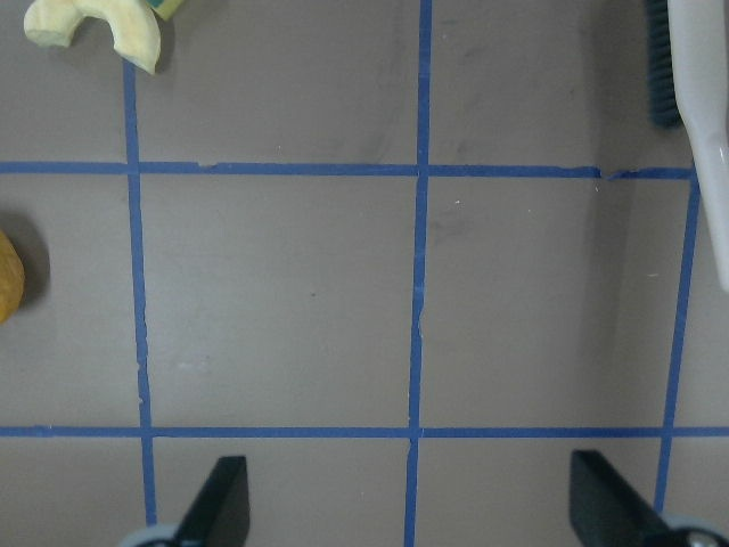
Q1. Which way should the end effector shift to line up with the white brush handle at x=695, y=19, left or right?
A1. Right, as far as I can tell.

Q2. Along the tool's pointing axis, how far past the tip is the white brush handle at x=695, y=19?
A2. Approx. 9.7 inches.

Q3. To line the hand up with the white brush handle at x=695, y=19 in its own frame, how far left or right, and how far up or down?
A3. Move the gripper 9.1 inches to the right and 8.8 inches up.

